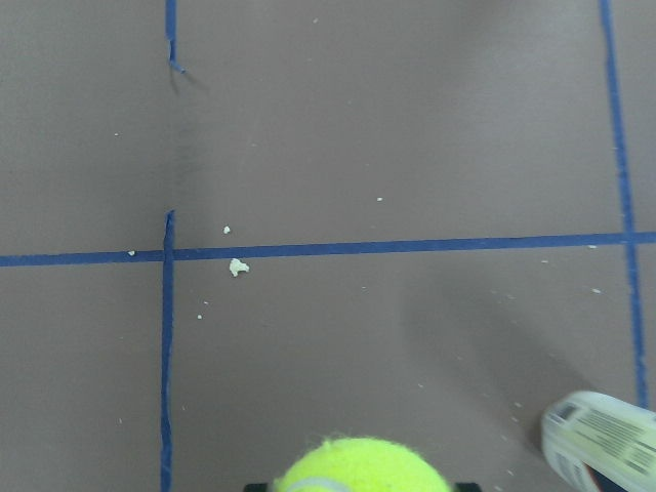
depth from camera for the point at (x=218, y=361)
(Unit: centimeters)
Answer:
43.8
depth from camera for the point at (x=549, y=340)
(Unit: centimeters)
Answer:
44.7
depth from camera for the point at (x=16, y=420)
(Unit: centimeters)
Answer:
42.5
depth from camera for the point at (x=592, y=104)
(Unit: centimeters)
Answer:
45.6
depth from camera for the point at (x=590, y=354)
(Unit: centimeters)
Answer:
44.8
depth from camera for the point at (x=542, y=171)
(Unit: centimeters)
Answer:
45.4
